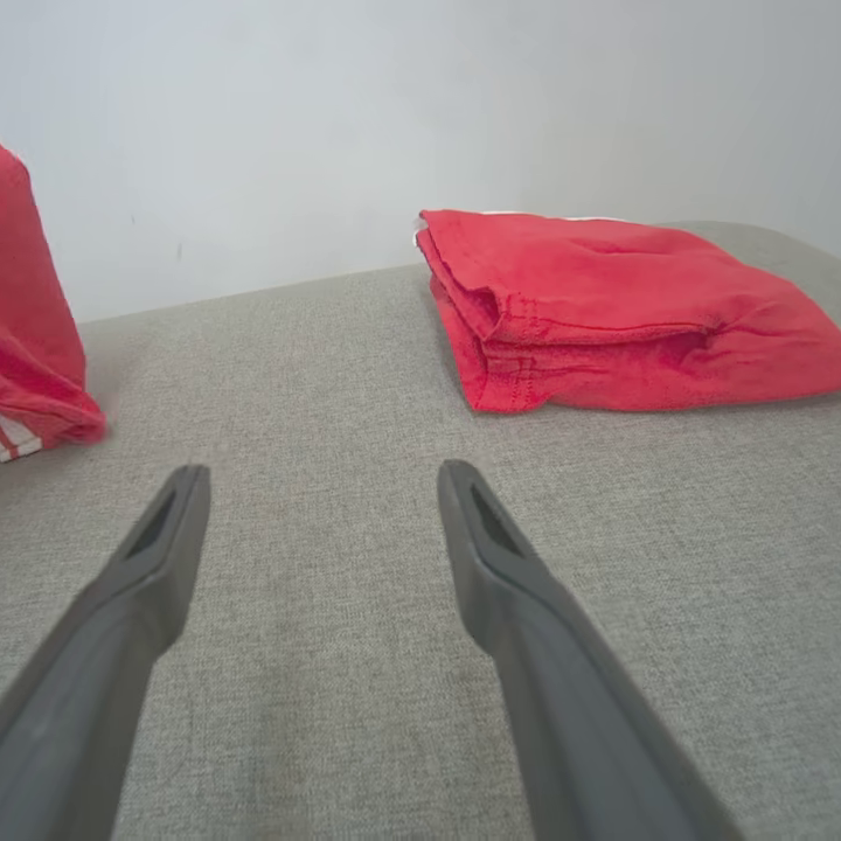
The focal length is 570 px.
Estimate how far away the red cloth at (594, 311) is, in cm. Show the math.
Actual size ≈ 15.3 cm
Opposite edges: (439, 311), (821, 311)
Apparent size = 821 − 439 = 382 px
Distance = focal length × actual size ÷ apparent size = 570 × 15.3 ÷ 382 = 22.8 cm
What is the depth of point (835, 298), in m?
0.30
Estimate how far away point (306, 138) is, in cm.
50.9
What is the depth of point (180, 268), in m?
0.57
